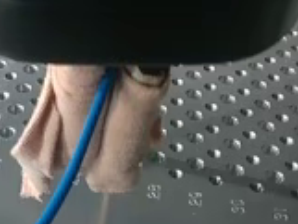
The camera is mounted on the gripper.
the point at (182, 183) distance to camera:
11.1 inches.
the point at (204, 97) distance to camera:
13.5 inches.
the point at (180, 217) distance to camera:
10.5 inches.
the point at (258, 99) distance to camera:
13.8 inches.
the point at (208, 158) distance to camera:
11.8 inches.
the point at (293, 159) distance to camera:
12.2 inches.
